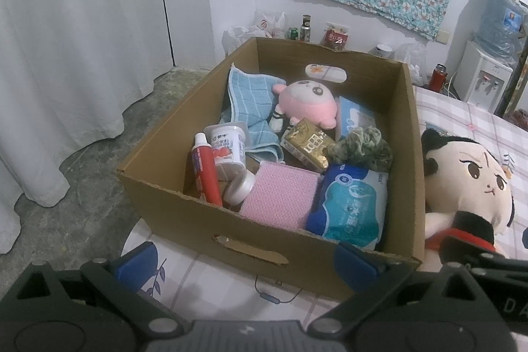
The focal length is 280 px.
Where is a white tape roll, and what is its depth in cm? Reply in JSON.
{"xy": [239, 189], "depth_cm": 33.6}
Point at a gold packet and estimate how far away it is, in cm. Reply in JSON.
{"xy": [308, 145], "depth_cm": 37.1}
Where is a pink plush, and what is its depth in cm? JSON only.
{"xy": [306, 101], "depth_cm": 40.3}
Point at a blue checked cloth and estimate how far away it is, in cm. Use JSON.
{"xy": [246, 101], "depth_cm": 41.8}
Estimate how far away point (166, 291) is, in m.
0.288
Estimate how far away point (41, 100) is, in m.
0.767
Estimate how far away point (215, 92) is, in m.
0.390
